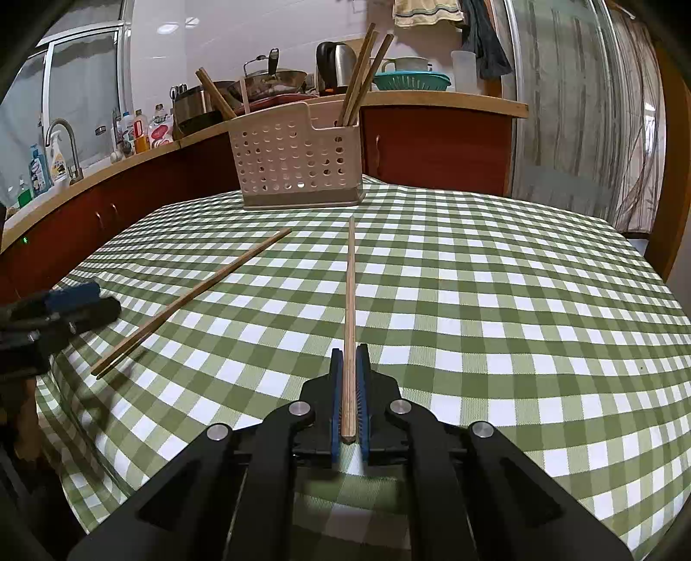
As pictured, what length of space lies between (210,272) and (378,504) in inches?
9.12

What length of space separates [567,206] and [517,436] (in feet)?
5.384

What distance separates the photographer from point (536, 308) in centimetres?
14.9

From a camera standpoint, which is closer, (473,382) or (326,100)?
(473,382)

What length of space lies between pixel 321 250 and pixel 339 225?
6.0 centimetres

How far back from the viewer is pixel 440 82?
2.121ft

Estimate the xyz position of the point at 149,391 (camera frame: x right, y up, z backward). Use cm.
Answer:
(-12.0, -6.1, -11.9)

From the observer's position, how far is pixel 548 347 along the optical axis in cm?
12.1

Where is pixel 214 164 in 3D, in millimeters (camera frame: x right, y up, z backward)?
(-467, 445, -772)

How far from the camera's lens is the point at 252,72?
666mm

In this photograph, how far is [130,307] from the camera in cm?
19.2

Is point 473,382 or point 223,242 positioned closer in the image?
point 473,382

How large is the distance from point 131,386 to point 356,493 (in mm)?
151

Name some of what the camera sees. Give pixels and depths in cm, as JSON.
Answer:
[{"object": "holder", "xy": [295, 162], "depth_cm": 30.8}]

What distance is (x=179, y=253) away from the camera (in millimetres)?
277

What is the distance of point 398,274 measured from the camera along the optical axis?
197mm

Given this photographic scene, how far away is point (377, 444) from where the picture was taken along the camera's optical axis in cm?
6.5

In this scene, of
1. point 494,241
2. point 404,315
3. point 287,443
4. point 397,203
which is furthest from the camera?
point 397,203
